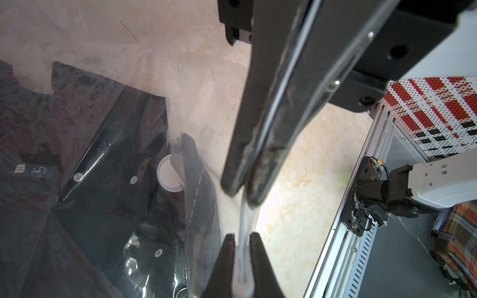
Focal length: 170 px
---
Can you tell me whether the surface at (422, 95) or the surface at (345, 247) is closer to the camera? The surface at (345, 247)
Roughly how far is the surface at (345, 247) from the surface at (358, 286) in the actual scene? 86mm
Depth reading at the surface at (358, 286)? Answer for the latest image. 388mm
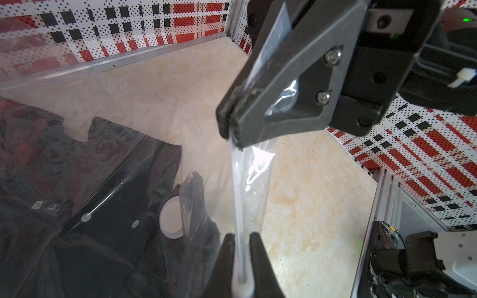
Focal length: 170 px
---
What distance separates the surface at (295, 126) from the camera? 91mm
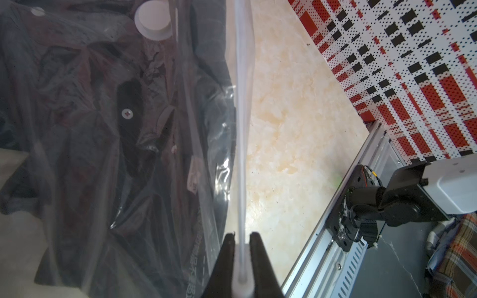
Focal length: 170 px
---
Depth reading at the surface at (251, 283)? 61mm
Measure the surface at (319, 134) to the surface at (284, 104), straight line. 113mm
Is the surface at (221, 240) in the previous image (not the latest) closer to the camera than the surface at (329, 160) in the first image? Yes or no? Yes
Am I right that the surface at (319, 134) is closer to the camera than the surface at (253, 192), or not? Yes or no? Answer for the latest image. No
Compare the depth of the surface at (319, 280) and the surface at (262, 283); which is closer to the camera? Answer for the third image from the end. The surface at (262, 283)
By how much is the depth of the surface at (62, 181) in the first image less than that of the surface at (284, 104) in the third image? 147mm
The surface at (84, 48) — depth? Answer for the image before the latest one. 387mm
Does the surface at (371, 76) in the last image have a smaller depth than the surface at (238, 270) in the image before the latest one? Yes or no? No
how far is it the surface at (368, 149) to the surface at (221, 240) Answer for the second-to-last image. 576mm
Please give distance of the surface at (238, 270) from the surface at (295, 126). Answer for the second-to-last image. 69mm
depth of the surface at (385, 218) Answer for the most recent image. 296mm
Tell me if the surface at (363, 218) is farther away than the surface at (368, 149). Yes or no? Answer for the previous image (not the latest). No
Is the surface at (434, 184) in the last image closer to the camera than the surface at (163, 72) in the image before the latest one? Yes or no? Yes
